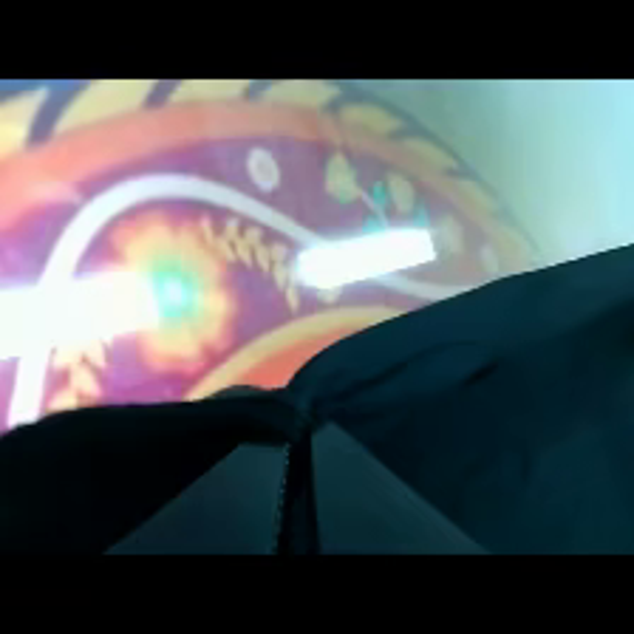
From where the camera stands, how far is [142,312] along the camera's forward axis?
0.923 ft

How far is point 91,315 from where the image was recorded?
0.267 metres
